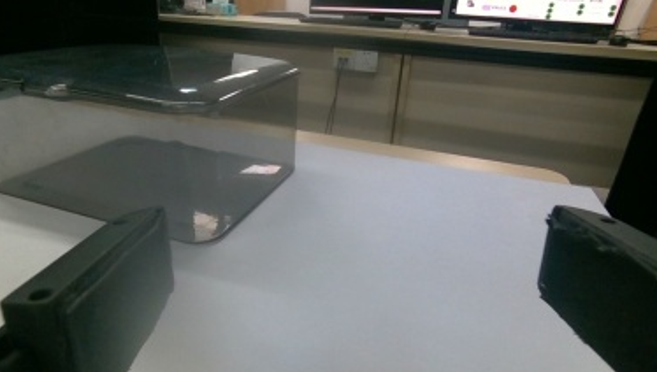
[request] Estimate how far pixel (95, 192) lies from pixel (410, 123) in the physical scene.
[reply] 1386 millimetres
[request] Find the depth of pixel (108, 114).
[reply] 240 millimetres
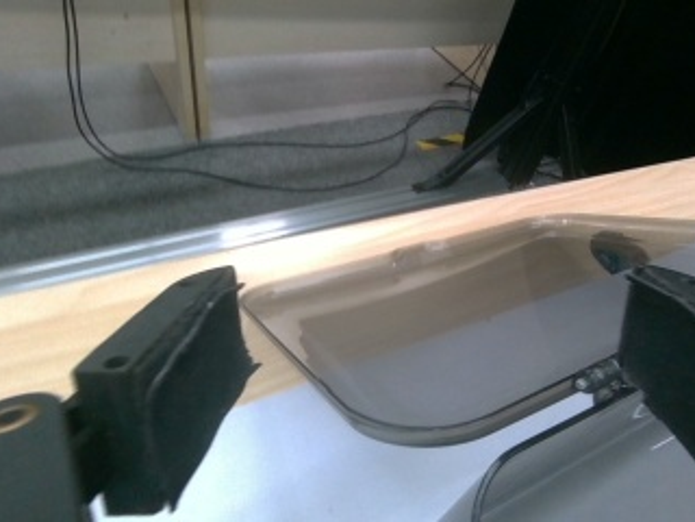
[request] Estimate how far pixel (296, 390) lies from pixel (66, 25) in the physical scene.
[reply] 1122 millimetres
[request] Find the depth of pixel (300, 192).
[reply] 1311 millimetres
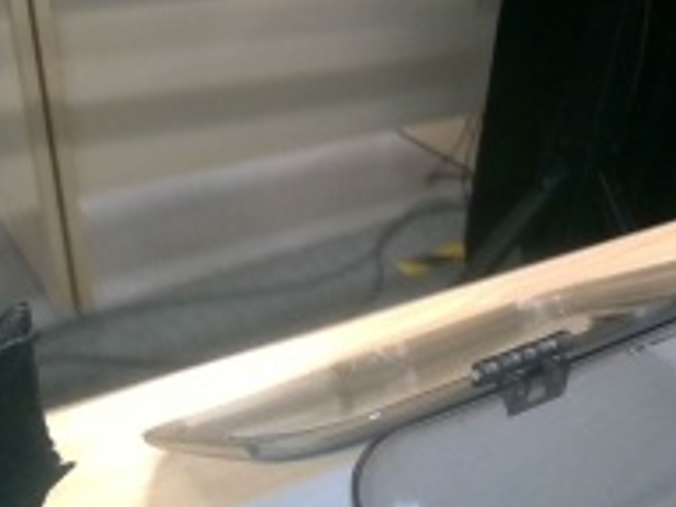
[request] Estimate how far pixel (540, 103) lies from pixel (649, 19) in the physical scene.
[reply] 218 millimetres
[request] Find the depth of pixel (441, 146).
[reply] 2044 millimetres
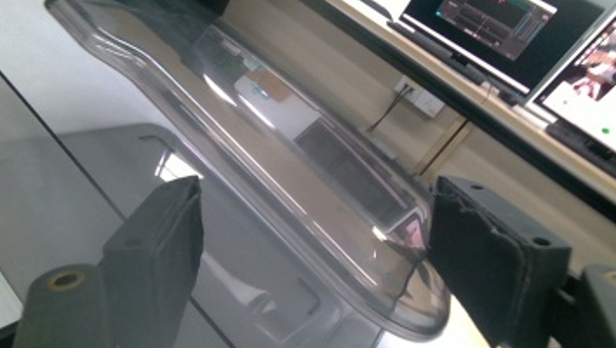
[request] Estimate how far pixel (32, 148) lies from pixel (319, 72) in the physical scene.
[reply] 1428 millimetres
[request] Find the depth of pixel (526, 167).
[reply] 1262 millimetres
